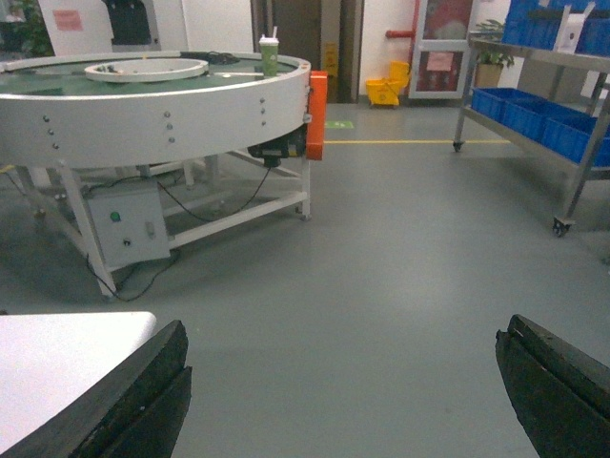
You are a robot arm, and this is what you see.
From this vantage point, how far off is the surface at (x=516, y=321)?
112 mm
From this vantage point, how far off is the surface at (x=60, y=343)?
436 mm
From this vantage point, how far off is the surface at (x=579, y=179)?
2009 mm
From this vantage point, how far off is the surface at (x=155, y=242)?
1626 mm
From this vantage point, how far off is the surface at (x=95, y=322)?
463 mm
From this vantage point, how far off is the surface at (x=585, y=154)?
1960 mm
